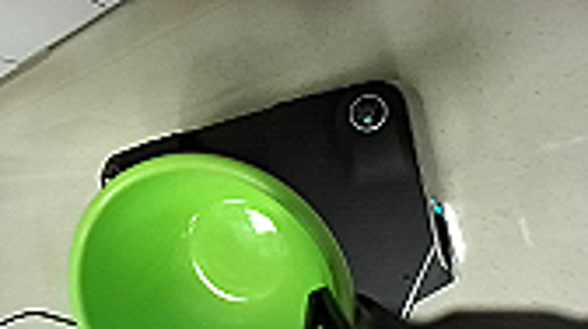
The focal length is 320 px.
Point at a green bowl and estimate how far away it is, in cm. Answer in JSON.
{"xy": [204, 250], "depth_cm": 17.6}
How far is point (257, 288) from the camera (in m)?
0.170
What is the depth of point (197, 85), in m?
0.927
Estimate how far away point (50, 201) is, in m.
1.238
